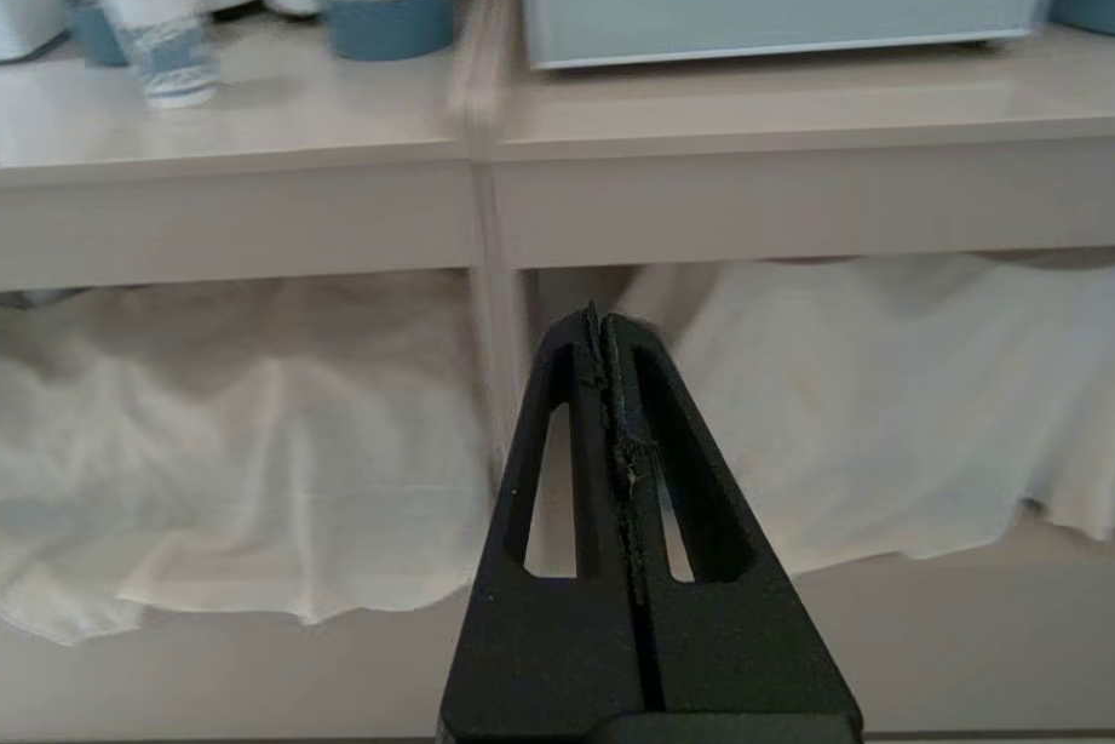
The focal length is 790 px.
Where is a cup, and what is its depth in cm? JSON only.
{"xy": [155, 28], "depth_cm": 58.2}
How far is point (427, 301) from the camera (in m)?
0.872
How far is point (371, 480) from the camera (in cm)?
84.3
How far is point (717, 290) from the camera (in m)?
0.734
